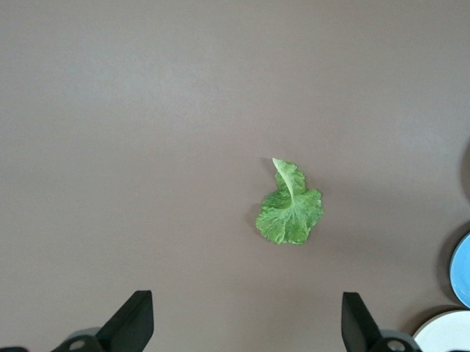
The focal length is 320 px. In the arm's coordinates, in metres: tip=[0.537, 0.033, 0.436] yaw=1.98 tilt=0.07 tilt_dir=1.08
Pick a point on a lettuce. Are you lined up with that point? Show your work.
Lettuce: pixel (291, 210)
Spot straight below the gripper: (252, 189)
Offset right in the image ≈ 0.072 m
Offset up in the image ≈ -0.038 m
Image right, in the arm's axes = (cos(yaw), sin(yaw)) = (cos(1.98), sin(1.98)) = (-0.398, 0.917)
Image up, in the arm's axes = (-sin(yaw), cos(yaw)) = (-0.917, -0.398)
Move = offset right × image right + offset up × image up = 0.072 × (-0.398, 0.917) + (-0.038) × (-0.917, -0.398) = (0.006, 0.081) m
Goal = tip + move = (0.537, 0.033) + (0.006, 0.081) = (0.543, 0.114) m
Distance to move = √(0.006² + 0.081²) = 0.081 m
Lined up (within 0.02 m)? 0.081 ≥ 0.02, so no
